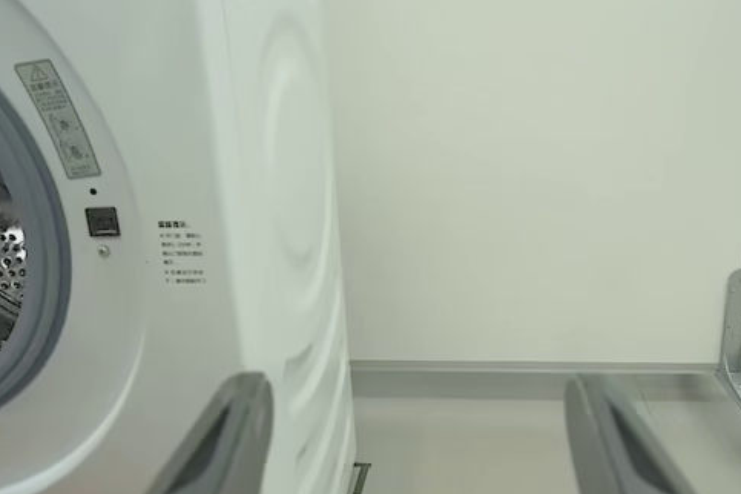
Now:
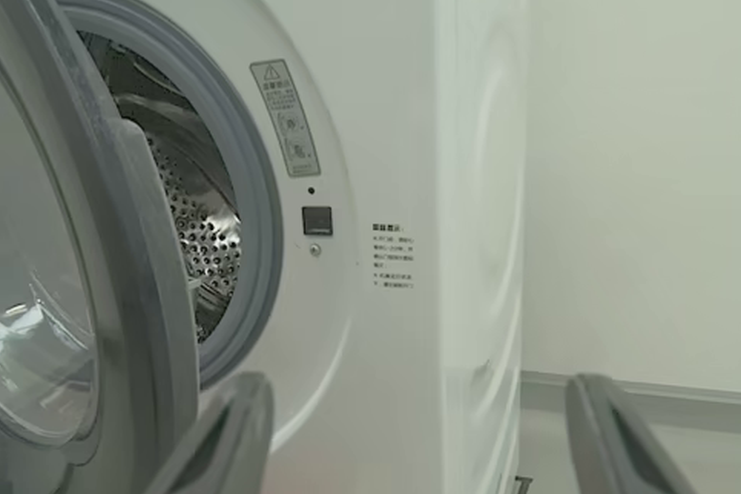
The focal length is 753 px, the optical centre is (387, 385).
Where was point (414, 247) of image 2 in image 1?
[203, 242]
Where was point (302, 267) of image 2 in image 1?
[92, 270]
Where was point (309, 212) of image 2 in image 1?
[93, 213]
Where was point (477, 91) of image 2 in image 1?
[260, 87]
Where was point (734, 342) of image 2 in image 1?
[546, 317]
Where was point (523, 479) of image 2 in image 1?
[362, 465]
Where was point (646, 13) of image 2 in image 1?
[437, 8]
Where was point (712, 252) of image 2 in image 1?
[518, 233]
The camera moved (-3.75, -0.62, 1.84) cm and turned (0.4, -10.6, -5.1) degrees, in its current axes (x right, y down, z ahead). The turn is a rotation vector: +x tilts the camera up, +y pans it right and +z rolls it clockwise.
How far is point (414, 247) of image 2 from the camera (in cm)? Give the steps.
Match in image 1: (203, 242)
Lens distortion: small
With the camera's turn undone = (203, 242) rotated by (-0.4, 10.6, 5.1) degrees = (358, 242)
Disparity in x = 358 - 414 = -56 px
Pixels from centre = 358 - 387 = -29 px
Depth = (focal length × move right - pixels from centre × move ahead) / disparity = (753 × (-3.75) - (-29) × 1.84) / (-56) = (-2823.75 - (-53.36)) / (-56) = -2770.39 / (-56) = 49.5 cm
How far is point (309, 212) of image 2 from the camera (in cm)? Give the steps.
Match in image 1: (93, 213)
Lens distortion: small
With the camera's turn undone = (93, 213) rotated by (-0.4, 10.6, 5.1) degrees = (260, 209)
Disparity in x = 260 - 309 = -49 px
Pixels from centre = 260 - 387 = -127 px
Depth = (focal length × move right - pixels from centre × move ahead) / disparity = (753 × (-3.75) - (-127) × 1.84) / (-49) = (-2823.75 - (-233.68)) / (-49) = -2590.07 / (-49) = 52.9 cm
